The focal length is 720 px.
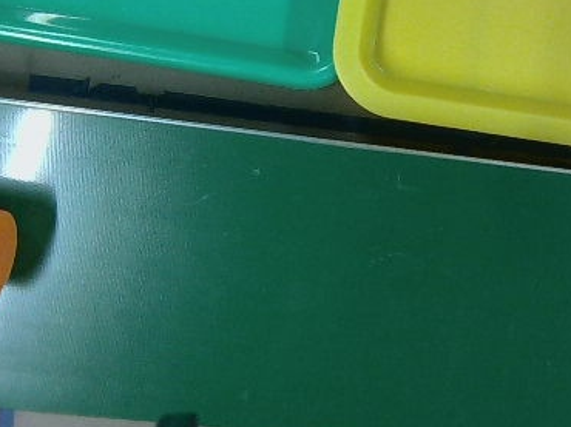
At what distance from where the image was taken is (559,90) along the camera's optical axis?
0.400m

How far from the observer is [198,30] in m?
0.403

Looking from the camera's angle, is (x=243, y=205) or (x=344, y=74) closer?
(x=243, y=205)

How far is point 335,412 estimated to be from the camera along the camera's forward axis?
0.371 meters

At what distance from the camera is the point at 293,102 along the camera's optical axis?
41.0 centimetres

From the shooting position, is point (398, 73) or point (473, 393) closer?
point (473, 393)

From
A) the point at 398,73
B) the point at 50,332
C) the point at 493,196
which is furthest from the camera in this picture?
the point at 398,73

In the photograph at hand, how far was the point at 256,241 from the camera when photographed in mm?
357

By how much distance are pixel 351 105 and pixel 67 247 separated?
0.555 feet

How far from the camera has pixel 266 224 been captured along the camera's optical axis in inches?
13.99

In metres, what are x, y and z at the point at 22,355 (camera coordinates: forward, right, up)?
(0.374, -0.129, -0.069)

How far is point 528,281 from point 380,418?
0.337 feet

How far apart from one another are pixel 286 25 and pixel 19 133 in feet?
0.493

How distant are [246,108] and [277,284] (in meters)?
0.109

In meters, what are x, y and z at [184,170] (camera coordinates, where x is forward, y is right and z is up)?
(0.352, -0.048, 0.021)

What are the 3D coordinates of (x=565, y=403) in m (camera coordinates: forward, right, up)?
(0.364, 0.144, -0.098)

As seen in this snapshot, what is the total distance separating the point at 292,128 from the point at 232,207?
0.079 meters

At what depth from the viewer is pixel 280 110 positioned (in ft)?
1.349

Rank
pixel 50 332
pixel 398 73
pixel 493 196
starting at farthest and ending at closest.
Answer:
pixel 398 73 > pixel 50 332 > pixel 493 196

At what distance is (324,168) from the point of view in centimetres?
34.9

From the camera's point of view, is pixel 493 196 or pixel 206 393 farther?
pixel 206 393

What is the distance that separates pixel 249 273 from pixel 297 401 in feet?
0.231

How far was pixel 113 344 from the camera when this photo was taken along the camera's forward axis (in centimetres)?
37.1
